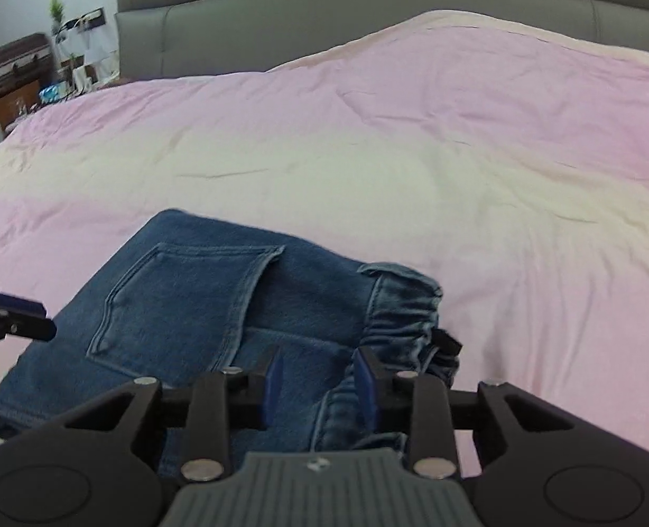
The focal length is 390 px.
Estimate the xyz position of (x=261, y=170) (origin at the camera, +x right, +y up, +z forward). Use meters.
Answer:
(-0.084, 0.124, 0.511)

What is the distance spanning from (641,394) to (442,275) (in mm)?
211

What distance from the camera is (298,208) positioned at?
440 mm

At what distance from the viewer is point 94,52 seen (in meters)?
1.479

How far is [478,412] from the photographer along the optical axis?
8.3cm

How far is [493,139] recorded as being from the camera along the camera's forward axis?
482 millimetres

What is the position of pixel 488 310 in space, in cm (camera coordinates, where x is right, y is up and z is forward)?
(13.9, -4.0, 31.2)

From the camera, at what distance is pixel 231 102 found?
708mm

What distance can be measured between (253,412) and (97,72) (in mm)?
1941

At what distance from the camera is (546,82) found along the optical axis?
0.520m

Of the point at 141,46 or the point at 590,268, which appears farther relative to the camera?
the point at 141,46

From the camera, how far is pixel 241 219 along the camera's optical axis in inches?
17.20

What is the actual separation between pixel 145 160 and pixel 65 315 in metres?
0.408

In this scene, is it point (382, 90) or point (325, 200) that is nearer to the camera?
point (325, 200)

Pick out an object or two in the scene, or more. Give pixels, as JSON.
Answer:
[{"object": "folded jeans", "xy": [198, 307]}]

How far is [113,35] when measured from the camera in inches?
55.35

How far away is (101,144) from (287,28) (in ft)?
1.926

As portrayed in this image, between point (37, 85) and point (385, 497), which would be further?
point (37, 85)
